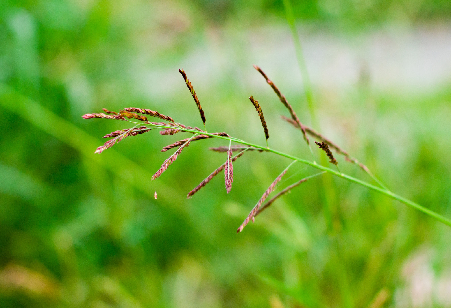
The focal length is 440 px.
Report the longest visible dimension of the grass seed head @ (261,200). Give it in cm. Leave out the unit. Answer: 1.5
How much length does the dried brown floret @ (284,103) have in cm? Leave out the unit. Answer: 1.7
